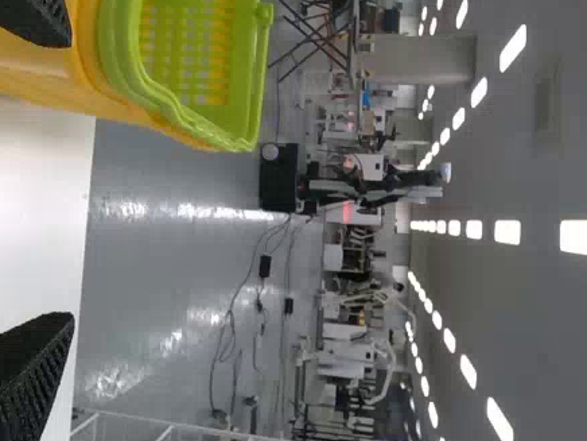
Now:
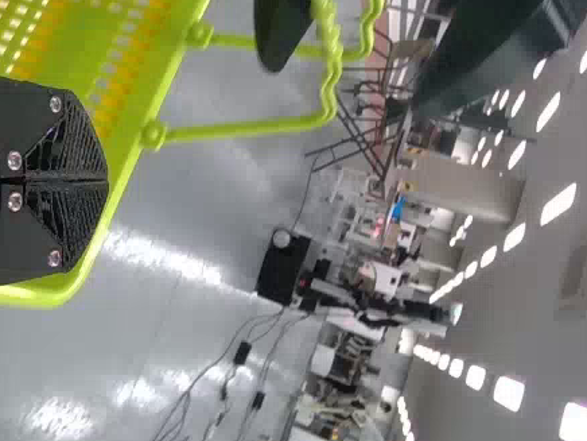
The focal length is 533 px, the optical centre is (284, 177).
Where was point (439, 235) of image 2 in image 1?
[406, 113]
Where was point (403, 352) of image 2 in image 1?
[401, 232]
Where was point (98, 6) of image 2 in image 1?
out of view
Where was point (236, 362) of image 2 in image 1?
[262, 275]
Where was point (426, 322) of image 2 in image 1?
[422, 188]
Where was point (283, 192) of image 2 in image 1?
hidden
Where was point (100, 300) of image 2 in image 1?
[136, 245]
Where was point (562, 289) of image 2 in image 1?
[534, 124]
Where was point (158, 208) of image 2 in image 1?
[158, 149]
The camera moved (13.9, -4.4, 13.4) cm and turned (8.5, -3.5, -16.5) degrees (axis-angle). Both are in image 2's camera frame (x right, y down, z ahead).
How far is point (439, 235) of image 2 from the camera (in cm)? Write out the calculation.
Same point in image 1: (406, 113)
Lens distortion: small
Corrected for the turn = (406, 113) rotated by (-8.5, 3.5, 16.5) degrees = (442, 233)
Parallax in x = 442 − 439 = 3 px, too small to triangulate
Depth ≈ 900.3 cm
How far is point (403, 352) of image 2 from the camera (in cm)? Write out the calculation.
Same point in image 1: (401, 232)
Lens distortion: small
Corrected for the turn = (401, 232) rotated by (-8.5, 3.5, 16.5) degrees = (406, 352)
Parallax in x = 406 − 403 = 3 px, too small to triangulate
Depth ≈ 893.8 cm
